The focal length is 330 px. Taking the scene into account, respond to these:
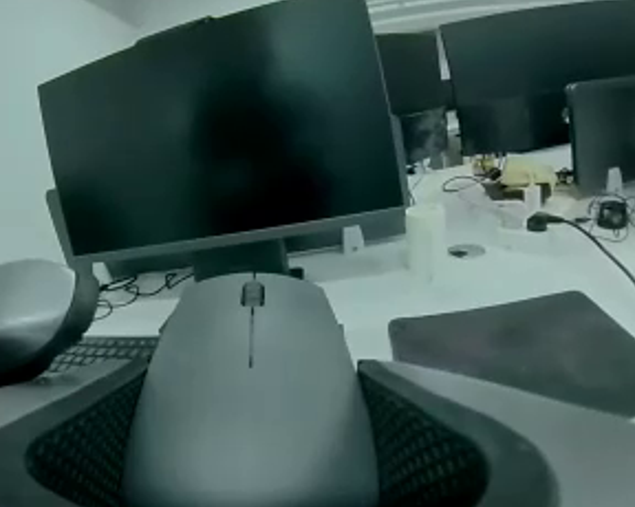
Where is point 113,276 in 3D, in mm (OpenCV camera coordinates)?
(-471, 66, 687)

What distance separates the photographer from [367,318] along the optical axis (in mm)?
444

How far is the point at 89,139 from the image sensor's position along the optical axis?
411mm

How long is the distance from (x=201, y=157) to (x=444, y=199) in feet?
2.217

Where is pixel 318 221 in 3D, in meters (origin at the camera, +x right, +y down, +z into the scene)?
(0.002, -0.043, 0.449)

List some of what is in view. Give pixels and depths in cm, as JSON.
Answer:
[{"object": "mouse", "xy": [248, 375], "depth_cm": 8.3}]

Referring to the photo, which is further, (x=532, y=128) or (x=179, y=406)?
(x=532, y=128)

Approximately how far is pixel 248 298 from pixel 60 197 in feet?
1.741

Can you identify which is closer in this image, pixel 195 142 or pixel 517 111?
pixel 195 142

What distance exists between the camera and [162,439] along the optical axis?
0.230 feet

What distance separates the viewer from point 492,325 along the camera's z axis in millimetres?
382

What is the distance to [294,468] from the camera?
69 mm

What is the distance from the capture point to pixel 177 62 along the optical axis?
1.243 feet

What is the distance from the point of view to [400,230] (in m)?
0.661

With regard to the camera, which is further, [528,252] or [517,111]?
[517,111]

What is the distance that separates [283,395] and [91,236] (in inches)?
20.62

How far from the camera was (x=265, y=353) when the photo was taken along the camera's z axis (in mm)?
90

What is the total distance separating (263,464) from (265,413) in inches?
0.47
